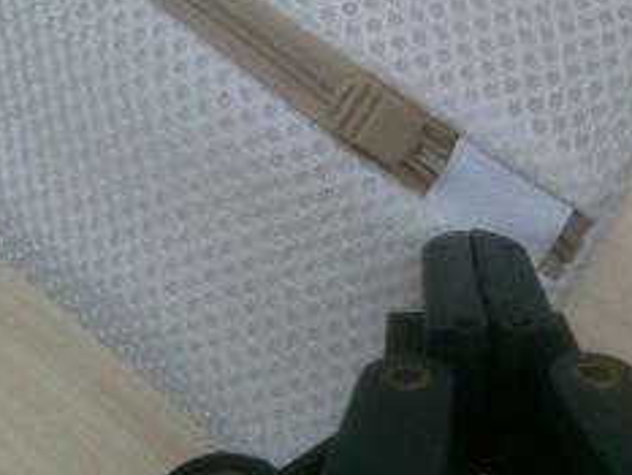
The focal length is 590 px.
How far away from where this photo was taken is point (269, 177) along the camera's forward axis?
111 mm

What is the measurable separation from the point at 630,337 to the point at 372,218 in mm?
57

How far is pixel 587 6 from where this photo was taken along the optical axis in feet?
0.38

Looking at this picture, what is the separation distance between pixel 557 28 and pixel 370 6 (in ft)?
0.12

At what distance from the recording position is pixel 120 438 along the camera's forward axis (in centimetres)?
13.6

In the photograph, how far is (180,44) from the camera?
13.7cm

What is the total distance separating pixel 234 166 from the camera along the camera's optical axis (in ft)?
0.37

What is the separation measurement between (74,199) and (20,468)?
0.195 ft

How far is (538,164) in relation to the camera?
0.10m

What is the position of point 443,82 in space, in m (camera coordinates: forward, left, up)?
(0.105, -0.023, 0.028)

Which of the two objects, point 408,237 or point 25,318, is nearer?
point 408,237

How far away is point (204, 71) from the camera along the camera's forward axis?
13.5 cm

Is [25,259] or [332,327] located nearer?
[332,327]

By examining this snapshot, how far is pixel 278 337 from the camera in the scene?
10.9 centimetres

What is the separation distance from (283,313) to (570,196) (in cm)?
5.8

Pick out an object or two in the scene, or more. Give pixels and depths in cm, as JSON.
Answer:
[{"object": "slider", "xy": [383, 128], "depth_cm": 11.6}]

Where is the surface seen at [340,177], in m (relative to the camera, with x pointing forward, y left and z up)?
(0.106, -0.005, 0.011)
